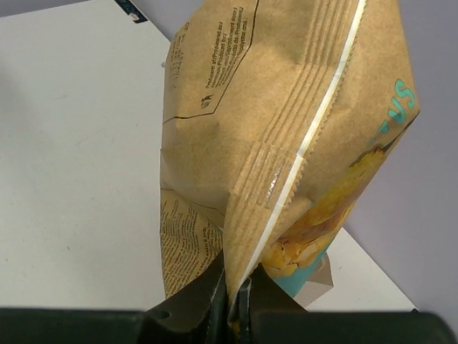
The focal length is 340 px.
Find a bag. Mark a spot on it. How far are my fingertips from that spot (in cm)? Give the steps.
Where the fingertips would meet: pixel (239, 253), depth ≈ 14.9 cm
Bag: pixel (291, 100), depth ≈ 10.0 cm
Ahead = object depth - fingertip depth = 10.0 - 14.9 = -4.9 cm
Right of the fingertips ≈ 1.7 cm
Down from the fingertips ≈ -5.0 cm
Straight-line distance = √(ahead² + right² + down²) = √((-4.9)² + 1.7² + (-5.0)²) = 7.2 cm
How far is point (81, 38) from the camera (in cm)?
74.8
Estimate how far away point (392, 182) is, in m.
0.548
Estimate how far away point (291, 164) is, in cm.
9.4
